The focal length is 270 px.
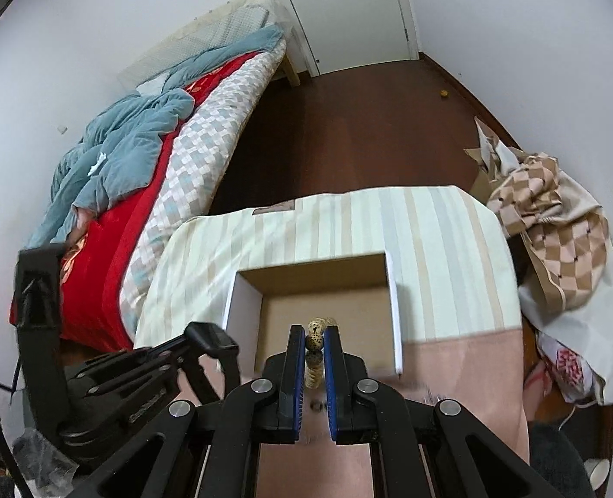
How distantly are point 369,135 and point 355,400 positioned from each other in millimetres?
1343

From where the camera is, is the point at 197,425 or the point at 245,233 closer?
the point at 197,425

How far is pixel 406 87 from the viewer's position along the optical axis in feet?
4.665

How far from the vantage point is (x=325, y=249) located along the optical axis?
0.370 metres

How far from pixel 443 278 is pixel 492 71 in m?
1.184

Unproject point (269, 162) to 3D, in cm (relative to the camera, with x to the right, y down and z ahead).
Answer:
(-19.6, -45.6, 134.3)

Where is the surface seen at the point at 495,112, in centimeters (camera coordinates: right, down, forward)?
(89.3, -67.5, 91.5)

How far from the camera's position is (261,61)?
3.703 feet

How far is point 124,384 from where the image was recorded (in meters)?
0.109

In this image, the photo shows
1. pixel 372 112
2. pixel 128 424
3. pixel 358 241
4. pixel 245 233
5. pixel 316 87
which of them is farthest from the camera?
pixel 316 87

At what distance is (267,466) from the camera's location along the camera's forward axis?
0.230m

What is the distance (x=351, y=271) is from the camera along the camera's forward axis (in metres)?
0.295

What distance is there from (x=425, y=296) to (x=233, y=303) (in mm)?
222

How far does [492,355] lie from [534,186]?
0.483 m

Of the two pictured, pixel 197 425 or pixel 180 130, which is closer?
pixel 197 425

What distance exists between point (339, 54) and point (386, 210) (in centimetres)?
206.8

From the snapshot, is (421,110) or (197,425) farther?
(421,110)

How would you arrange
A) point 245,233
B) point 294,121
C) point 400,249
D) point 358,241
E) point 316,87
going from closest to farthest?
1. point 400,249
2. point 358,241
3. point 245,233
4. point 294,121
5. point 316,87

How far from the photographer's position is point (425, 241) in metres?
0.323

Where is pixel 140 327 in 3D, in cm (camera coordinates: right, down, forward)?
(-30.5, 13.9, 40.3)

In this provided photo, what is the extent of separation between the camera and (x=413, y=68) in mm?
1583

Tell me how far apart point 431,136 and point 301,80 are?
137.5 cm

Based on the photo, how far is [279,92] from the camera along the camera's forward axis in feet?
6.252
